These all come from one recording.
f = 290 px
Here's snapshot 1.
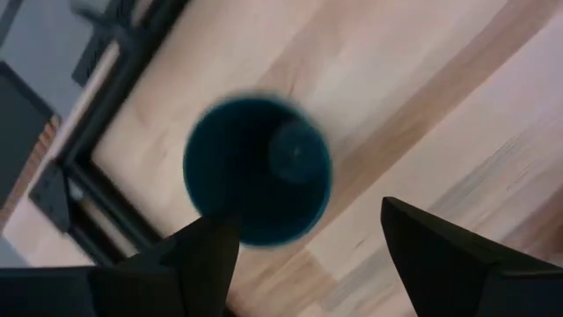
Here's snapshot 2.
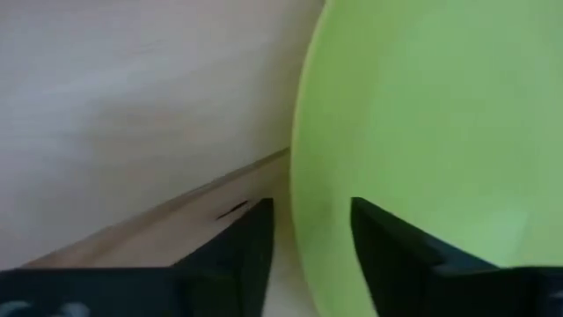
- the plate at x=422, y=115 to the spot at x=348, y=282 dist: 3.1 inches.
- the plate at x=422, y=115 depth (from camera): 5.0 inches.
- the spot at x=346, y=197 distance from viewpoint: 4.5 inches.
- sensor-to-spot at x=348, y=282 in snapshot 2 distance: 4.6 inches.
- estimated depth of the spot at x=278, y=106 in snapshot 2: 4.2 inches.
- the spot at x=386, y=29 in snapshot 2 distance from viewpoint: 4.5 inches.
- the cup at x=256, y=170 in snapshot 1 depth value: 9.2 inches.
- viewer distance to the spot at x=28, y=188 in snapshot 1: 12.2 inches.
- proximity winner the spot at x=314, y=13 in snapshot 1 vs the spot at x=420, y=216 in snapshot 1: The spot at x=420, y=216 in snapshot 1.
